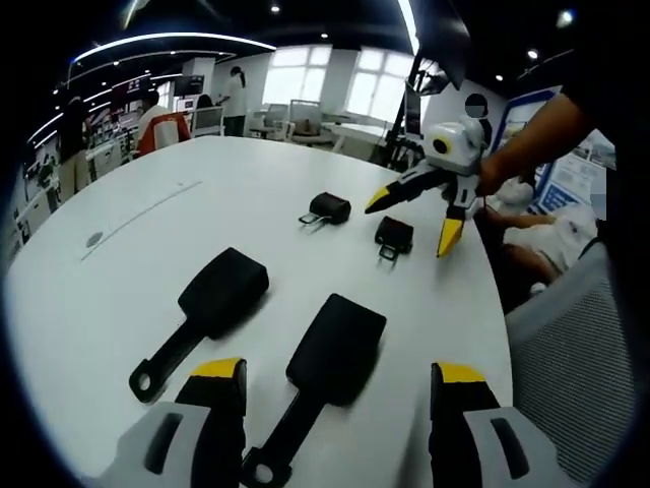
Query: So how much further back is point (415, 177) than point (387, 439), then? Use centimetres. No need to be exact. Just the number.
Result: 17
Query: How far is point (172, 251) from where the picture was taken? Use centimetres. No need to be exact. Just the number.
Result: 19
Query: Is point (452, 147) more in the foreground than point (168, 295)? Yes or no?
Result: no
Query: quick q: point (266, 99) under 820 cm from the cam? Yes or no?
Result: yes
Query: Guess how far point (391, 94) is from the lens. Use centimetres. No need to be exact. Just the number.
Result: 339
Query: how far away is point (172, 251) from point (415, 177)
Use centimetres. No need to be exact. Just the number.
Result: 33
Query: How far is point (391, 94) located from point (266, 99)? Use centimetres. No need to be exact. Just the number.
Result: 297
